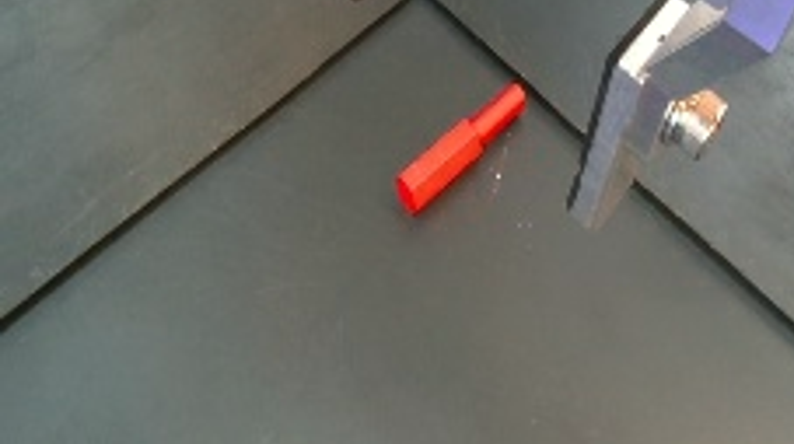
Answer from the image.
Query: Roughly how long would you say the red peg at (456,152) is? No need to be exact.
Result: around 0.10 metres
